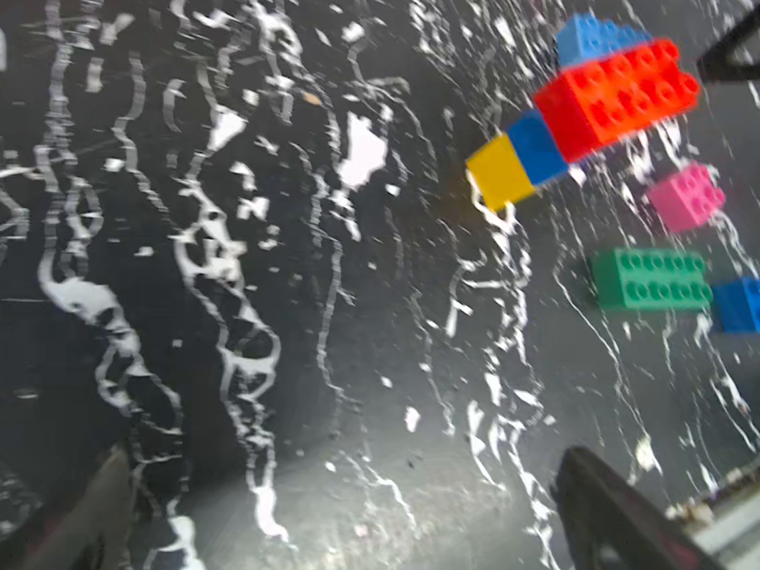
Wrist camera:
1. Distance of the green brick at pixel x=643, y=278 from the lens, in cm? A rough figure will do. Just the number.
26
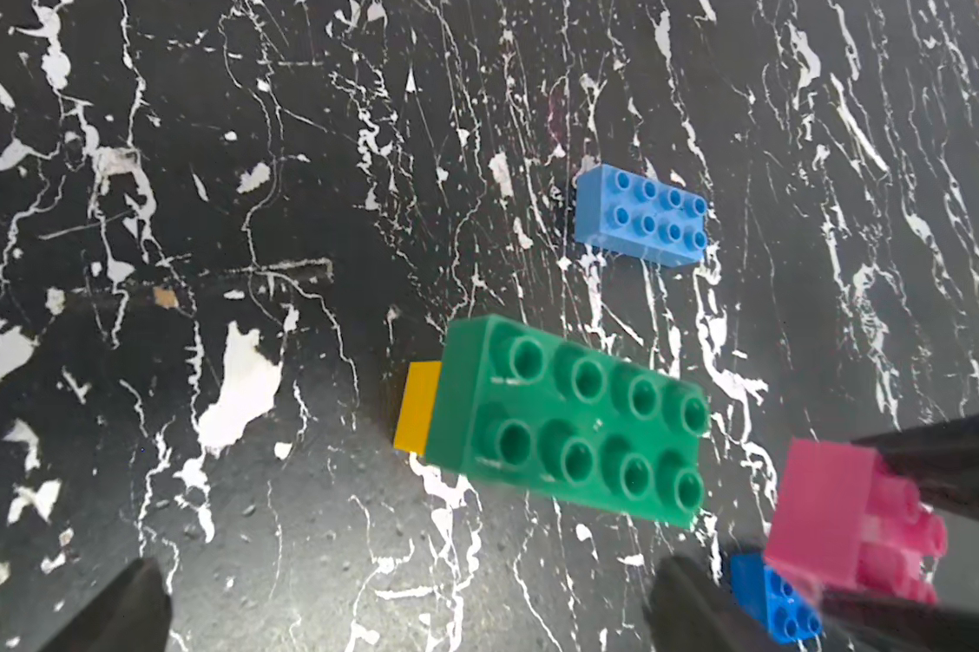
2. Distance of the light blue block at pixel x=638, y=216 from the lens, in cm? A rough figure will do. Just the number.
27
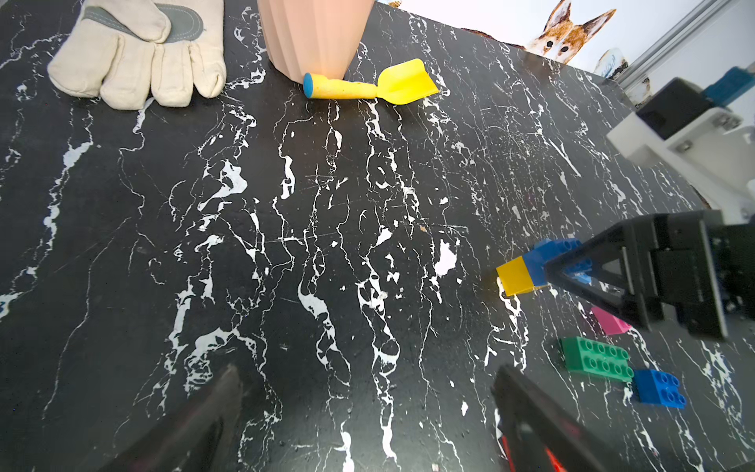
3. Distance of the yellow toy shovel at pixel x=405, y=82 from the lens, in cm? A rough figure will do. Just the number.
39
